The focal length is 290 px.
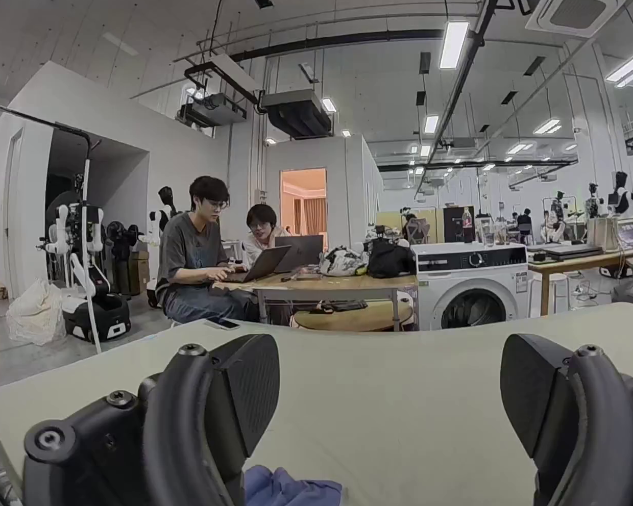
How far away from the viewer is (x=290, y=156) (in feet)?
21.309

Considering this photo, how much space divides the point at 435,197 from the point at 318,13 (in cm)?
573.6

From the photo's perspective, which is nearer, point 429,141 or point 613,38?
point 613,38

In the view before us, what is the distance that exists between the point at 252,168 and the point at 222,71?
101.46 inches

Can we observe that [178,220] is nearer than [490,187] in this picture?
Yes

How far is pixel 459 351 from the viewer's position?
2.752 ft

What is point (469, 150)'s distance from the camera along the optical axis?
7302 millimetres

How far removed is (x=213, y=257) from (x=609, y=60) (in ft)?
29.964

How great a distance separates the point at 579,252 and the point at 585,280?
2777mm

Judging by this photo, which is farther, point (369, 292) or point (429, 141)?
point (429, 141)

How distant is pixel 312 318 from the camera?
1.869 meters

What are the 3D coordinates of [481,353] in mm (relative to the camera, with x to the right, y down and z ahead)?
(491, 335, 780)

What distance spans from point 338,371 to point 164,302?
1.275 meters

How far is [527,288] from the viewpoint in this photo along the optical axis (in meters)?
1.198

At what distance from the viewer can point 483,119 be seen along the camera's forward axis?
7.112m

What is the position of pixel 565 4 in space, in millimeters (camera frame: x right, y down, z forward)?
(2421, -2517, 1382)

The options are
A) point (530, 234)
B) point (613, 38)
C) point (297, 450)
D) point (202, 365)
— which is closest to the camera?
point (202, 365)

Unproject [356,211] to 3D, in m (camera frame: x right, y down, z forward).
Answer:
(0.857, -0.907, 6.282)

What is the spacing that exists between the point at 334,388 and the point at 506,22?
6821mm

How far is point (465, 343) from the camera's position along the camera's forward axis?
885 mm

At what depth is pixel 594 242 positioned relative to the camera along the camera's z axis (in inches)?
44.42

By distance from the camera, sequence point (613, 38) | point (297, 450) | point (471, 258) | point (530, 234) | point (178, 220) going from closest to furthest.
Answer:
point (297, 450) < point (471, 258) < point (178, 220) < point (613, 38) < point (530, 234)

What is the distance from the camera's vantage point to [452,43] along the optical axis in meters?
2.787
